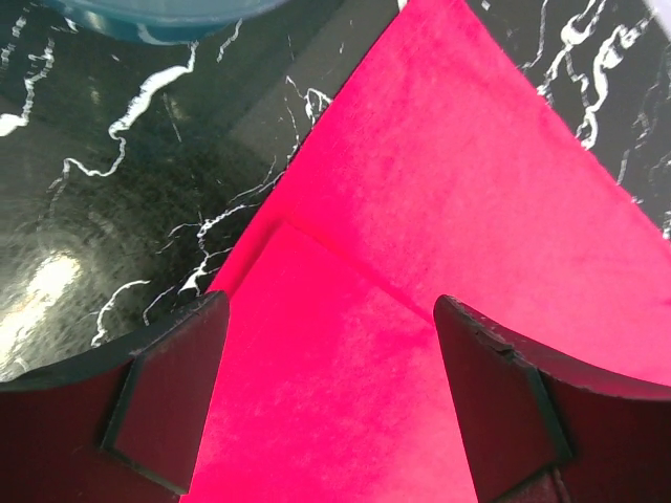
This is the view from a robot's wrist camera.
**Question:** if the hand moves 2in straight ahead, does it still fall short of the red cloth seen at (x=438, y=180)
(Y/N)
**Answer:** Y.

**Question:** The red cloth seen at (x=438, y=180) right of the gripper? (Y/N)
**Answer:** Y.

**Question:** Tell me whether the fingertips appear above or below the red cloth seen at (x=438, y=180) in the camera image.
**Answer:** Below.

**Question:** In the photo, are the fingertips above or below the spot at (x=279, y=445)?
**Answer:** Above.

